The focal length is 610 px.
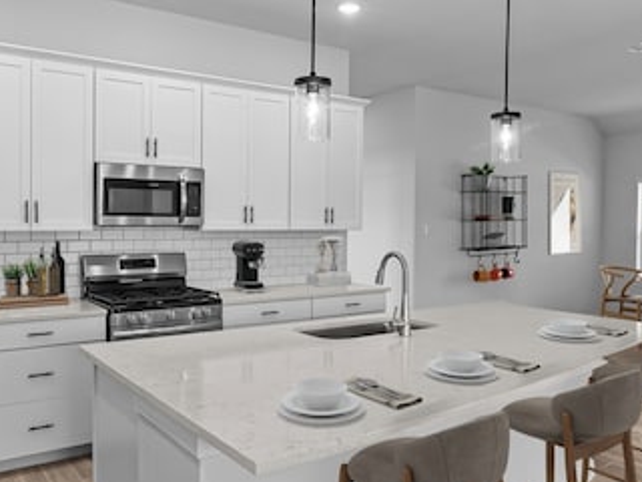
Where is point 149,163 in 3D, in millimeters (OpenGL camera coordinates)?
(-1148, 521, -4027)

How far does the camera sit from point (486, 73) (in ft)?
20.0

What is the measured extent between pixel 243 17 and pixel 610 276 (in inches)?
221

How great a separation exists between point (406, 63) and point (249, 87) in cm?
192

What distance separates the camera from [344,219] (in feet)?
16.7

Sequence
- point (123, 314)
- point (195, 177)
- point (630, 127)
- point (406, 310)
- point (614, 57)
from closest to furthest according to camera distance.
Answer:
1. point (406, 310)
2. point (123, 314)
3. point (195, 177)
4. point (614, 57)
5. point (630, 127)

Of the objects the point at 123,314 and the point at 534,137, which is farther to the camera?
the point at 534,137

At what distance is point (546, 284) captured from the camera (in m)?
8.24

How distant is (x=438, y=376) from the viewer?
6.95ft

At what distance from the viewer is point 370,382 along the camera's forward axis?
1.97m

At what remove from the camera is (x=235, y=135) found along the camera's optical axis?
4.40 m

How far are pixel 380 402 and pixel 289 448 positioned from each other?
422mm

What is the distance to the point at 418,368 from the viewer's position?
7.38 ft

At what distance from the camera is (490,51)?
5.30 metres

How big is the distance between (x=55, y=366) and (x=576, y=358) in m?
2.68

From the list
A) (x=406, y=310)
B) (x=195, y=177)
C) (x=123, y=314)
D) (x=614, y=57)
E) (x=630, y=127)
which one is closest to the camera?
(x=406, y=310)

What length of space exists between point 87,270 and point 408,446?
2995 millimetres

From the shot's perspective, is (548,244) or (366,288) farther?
(548,244)

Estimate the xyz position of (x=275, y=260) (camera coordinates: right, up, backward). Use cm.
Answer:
(-37, -15, -499)

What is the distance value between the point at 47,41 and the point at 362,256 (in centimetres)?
428

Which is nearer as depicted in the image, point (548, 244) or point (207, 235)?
point (207, 235)

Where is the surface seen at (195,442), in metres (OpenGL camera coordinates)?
(-0.34, -0.54, -1.68)

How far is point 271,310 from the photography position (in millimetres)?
4297
